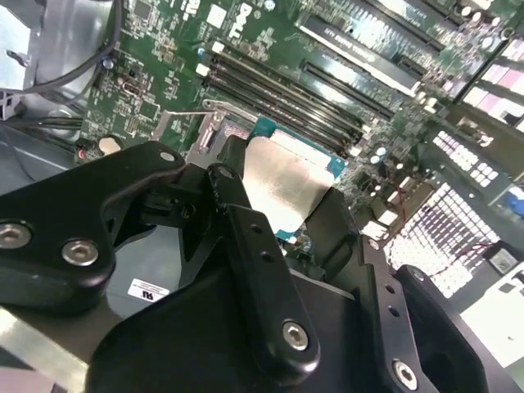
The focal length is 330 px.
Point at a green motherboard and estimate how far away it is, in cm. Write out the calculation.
Pixel: (275, 59)
Endpoints: (90, 96), (456, 96)
Apparent size = 456 - 90 = 366 px
Physical size ≈ 32.1 cm
Depth = focal length × physical size / apparent size = 330 × 32.1 / 366 = 28.9 cm
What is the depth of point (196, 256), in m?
0.099
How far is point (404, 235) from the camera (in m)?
0.303
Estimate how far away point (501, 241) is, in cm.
20.0
